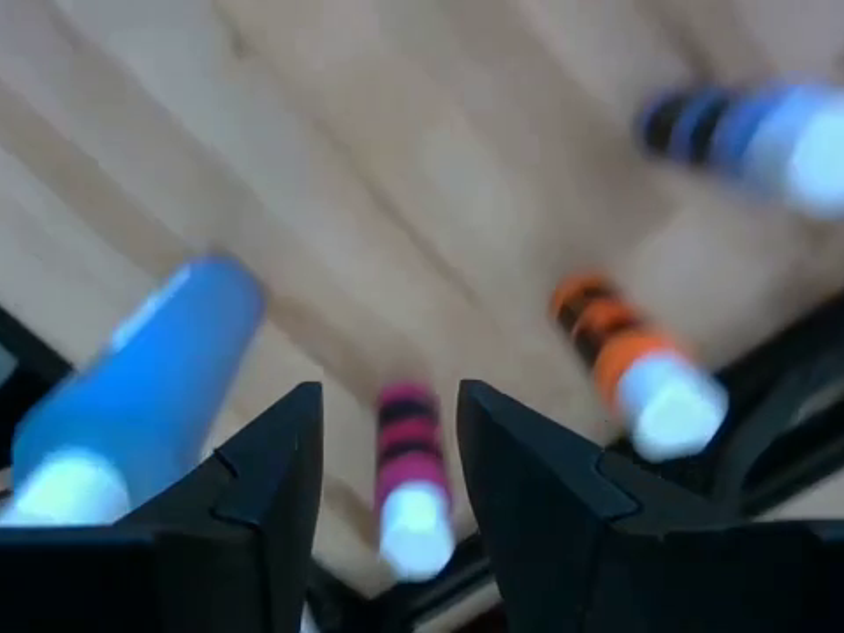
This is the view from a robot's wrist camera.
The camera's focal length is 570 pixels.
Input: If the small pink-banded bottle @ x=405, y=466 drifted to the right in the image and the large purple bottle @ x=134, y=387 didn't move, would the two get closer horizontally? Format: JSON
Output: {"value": "no"}
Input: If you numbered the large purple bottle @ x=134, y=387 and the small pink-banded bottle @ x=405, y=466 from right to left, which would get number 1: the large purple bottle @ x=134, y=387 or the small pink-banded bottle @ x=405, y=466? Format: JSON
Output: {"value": "the small pink-banded bottle"}
